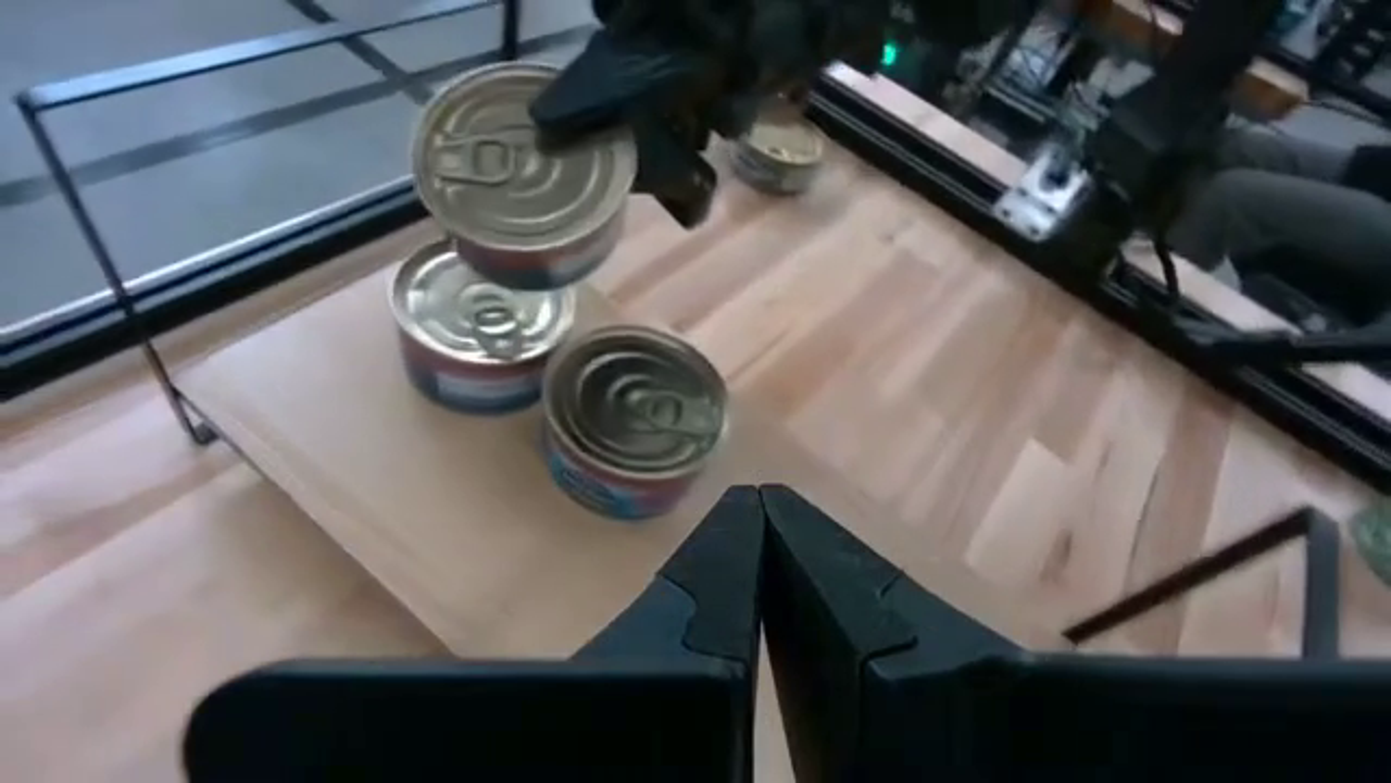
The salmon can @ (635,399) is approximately 8.1cm in width.
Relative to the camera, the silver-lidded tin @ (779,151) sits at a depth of 60.4cm.
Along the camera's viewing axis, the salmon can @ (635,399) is 31.9cm out.
